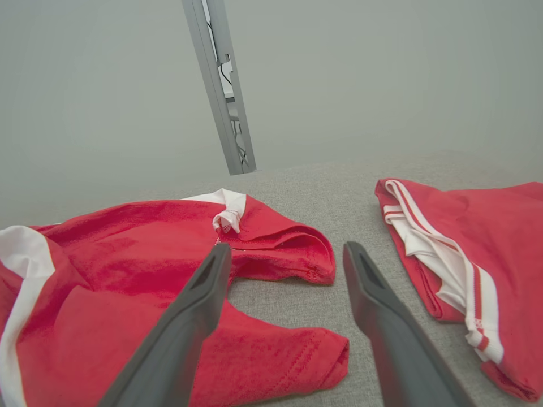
Tell me the distance from the viewpoint to the point at (355, 95). No need to be exact.

Approx. 63 cm.

Tell me the distance from the viewpoint to the point at (521, 104). No need to be exact.

Approx. 63 cm.

Tell me the distance from the viewpoint to the point at (322, 223). No need to be exact.

Approx. 27 cm.

Tell me the distance from the viewpoint to the point at (411, 167). No need to be exact.

Approx. 36 cm.

Tell me the distance from the viewpoint to the point at (540, 375). No need to be exact.

Approx. 12 cm.

Tell me the distance from the viewpoint to the point at (435, 191). No need to be exact.

Approx. 24 cm.

please estimate depth for the point at (419, 107)
No need to be exact.

Approx. 64 cm.

